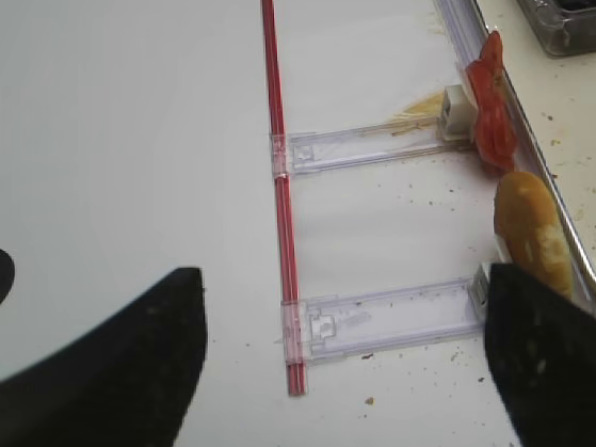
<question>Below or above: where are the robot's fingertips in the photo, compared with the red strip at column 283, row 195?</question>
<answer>below</answer>
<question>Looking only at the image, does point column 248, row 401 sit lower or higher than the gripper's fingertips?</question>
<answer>lower</answer>
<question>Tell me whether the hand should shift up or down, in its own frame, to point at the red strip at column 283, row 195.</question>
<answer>down</answer>
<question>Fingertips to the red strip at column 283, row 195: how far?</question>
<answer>270 millimeters</answer>
